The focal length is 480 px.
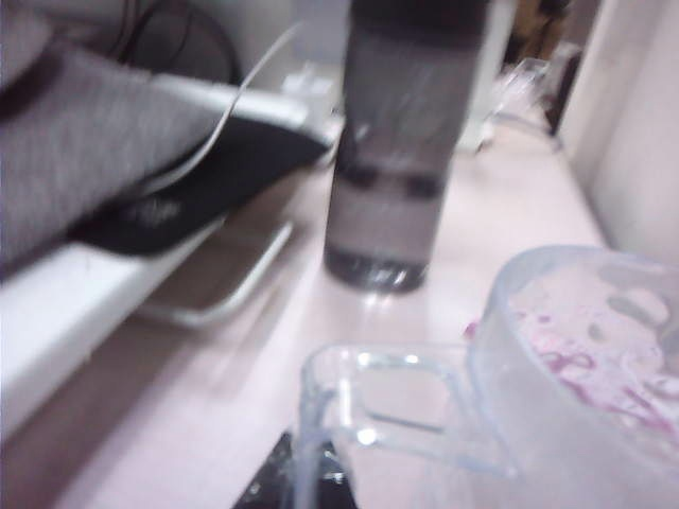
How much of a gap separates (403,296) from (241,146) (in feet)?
0.462

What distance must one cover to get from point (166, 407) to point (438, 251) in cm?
21.6

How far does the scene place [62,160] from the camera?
0.229 meters

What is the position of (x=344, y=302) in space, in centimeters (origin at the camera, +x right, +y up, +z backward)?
(-0.2, -2.8, -28.5)

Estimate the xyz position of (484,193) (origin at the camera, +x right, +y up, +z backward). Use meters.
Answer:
(0.130, 0.060, -0.461)

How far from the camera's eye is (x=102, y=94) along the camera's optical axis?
290 millimetres

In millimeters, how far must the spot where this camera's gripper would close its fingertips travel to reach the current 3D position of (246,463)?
104

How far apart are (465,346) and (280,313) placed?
0.336 feet

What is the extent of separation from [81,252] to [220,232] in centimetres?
13.8

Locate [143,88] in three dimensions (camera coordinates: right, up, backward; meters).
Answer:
(-0.128, 0.105, -0.303)

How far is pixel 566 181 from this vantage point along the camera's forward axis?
516 millimetres

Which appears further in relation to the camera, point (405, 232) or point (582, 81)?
point (582, 81)

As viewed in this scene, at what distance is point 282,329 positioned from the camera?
25.7 centimetres

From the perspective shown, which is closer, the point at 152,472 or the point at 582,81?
the point at 152,472

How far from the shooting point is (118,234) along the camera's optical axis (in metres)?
0.207

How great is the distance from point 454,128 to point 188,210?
144 mm

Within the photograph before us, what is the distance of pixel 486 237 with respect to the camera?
1.255ft

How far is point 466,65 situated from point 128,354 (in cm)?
21.3

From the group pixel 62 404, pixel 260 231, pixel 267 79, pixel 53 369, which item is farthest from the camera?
pixel 267 79

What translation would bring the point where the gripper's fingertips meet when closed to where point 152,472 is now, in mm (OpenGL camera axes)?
(-63, -42, -83)

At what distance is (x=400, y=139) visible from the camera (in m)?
0.254

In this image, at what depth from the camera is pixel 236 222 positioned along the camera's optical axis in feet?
1.155

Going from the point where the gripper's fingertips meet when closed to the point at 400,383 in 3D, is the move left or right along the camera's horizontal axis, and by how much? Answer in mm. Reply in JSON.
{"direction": "right", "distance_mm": 34}

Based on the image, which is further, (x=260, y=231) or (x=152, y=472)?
(x=260, y=231)

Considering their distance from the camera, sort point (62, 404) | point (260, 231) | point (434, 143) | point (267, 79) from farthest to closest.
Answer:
point (267, 79) → point (260, 231) → point (434, 143) → point (62, 404)

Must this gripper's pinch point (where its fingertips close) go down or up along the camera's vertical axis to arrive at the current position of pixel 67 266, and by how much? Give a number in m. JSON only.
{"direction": "up", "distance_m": 0.034}

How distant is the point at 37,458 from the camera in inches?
6.97
